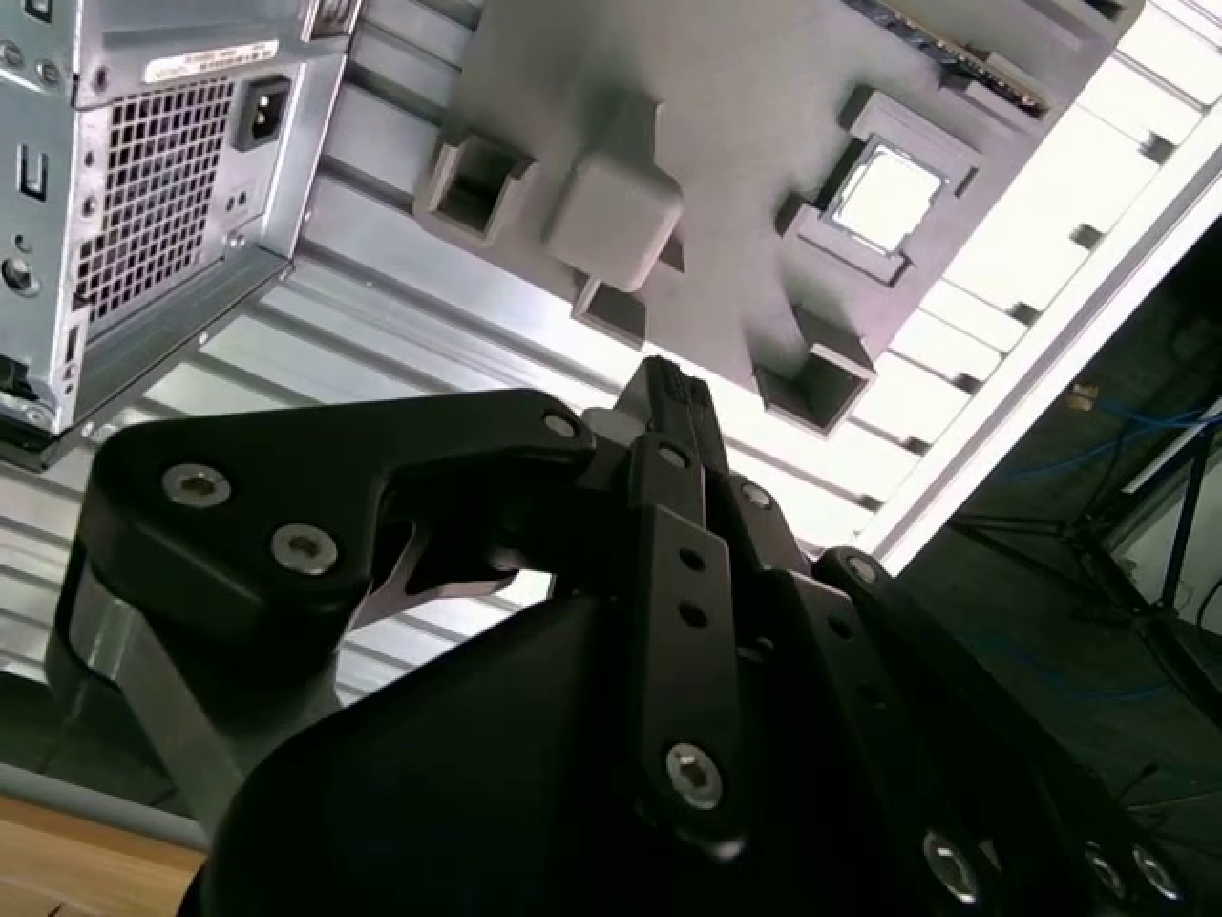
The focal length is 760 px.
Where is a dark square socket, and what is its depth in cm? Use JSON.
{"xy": [264, 104], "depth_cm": 27.5}
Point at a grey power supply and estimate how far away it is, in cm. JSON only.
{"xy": [163, 134], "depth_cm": 21.8}
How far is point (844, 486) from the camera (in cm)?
40.0
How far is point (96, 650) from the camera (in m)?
0.08
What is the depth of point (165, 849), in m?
0.85
